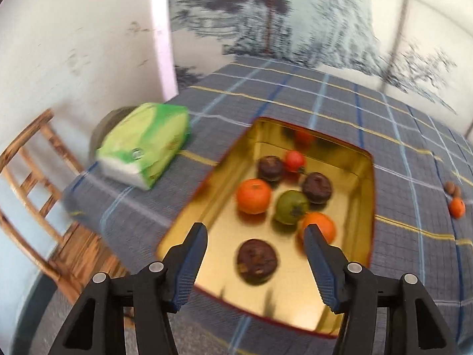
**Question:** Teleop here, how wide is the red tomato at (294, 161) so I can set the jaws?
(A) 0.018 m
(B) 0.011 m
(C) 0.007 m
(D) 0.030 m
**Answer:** (D) 0.030 m

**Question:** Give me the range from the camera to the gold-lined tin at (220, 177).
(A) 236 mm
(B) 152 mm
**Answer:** (A) 236 mm

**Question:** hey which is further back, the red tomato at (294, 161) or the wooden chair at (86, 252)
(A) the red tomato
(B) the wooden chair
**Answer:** (B) the wooden chair

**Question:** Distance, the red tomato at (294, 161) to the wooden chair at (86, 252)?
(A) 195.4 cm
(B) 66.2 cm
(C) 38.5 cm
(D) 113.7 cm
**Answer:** (B) 66.2 cm

